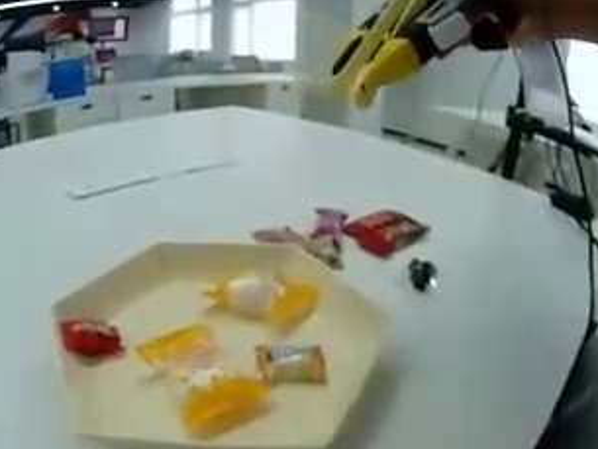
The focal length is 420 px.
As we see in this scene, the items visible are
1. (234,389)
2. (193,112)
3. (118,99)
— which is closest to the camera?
(234,389)

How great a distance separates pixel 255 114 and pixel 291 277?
3.305 feet

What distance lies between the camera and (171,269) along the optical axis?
0.33 meters

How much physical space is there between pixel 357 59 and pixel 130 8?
6.97 m

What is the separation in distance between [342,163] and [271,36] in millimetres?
5312

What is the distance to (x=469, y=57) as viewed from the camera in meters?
3.56

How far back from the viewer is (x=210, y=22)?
5.92m

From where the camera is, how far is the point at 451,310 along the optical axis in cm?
34.1

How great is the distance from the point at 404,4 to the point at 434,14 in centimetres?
3.8

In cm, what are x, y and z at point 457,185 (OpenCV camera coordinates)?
(29.5, -8.2, 73.1)

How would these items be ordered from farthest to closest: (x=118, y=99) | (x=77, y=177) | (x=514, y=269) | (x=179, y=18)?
(x=179, y=18) > (x=118, y=99) > (x=77, y=177) > (x=514, y=269)

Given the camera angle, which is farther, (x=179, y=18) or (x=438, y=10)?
(x=179, y=18)

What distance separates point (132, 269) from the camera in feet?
0.98

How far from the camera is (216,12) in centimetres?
582.2

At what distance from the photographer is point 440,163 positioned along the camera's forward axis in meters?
0.88

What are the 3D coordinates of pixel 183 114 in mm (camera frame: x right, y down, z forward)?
(-338, -346, 1207)

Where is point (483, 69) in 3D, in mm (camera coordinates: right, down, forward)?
(1784, -1536, 3501)

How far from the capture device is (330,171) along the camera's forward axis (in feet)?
2.29

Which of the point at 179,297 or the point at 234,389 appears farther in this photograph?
the point at 179,297

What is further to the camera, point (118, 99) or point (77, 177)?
point (118, 99)

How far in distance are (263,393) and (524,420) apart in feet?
0.59

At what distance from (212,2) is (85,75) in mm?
4414

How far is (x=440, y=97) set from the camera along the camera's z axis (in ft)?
12.53
